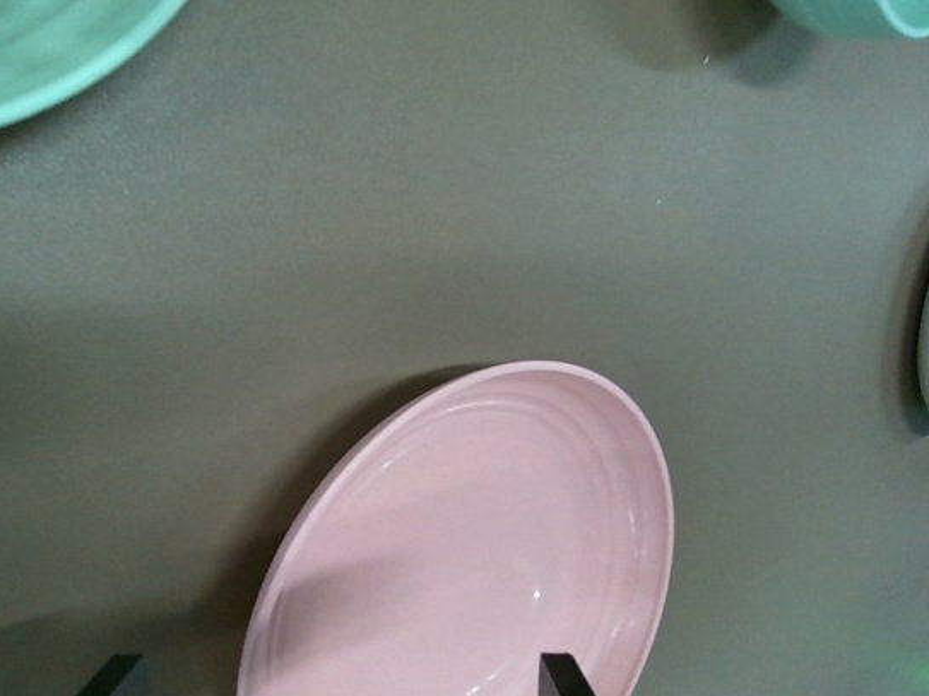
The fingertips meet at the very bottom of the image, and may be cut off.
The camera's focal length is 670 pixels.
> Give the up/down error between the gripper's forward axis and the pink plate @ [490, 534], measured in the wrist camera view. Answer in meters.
Roughly 0.009 metres up.
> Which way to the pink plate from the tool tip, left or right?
Right.
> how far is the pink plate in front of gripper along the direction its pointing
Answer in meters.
I'd say 0.092 metres.
